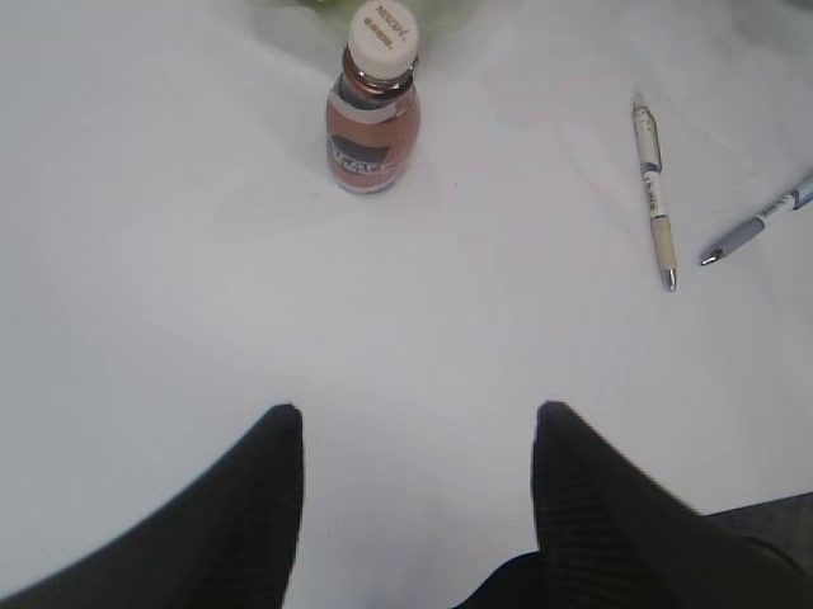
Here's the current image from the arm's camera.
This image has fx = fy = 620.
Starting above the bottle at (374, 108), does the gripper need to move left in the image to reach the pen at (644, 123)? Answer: No.
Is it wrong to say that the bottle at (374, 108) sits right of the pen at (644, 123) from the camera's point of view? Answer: Yes.
